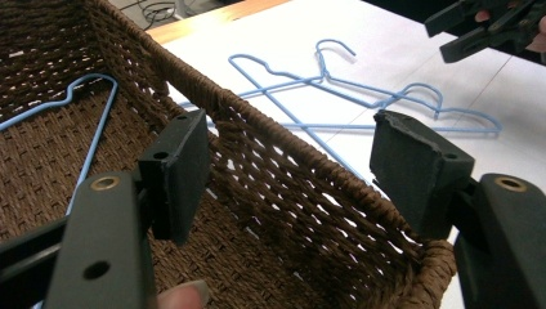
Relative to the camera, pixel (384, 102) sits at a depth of 14.5 inches.
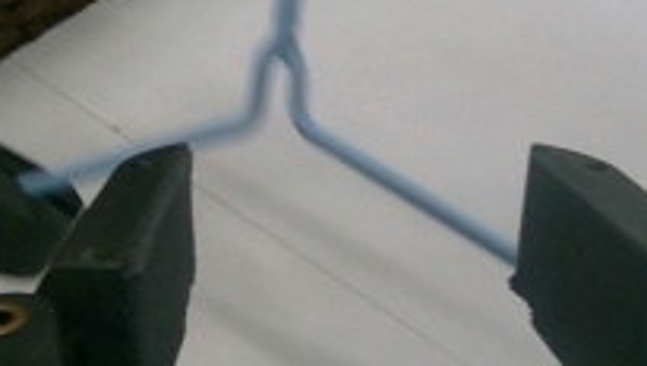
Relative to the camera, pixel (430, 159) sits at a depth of 10.5 inches.
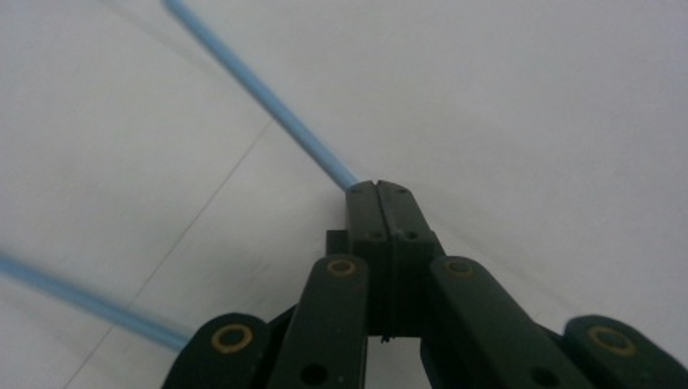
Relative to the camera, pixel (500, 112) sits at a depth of 4.7 inches.
